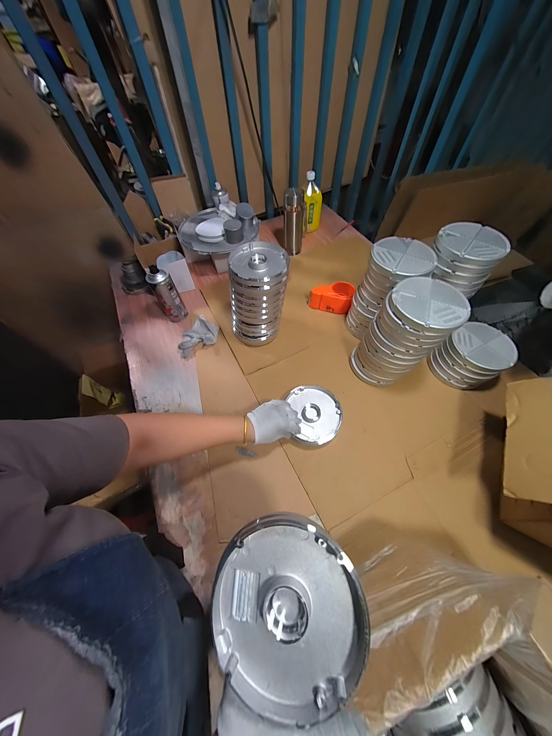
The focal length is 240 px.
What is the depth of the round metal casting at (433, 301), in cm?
45.3
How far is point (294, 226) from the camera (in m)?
0.805
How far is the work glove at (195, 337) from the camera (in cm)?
70.4
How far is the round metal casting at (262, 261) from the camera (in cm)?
53.5
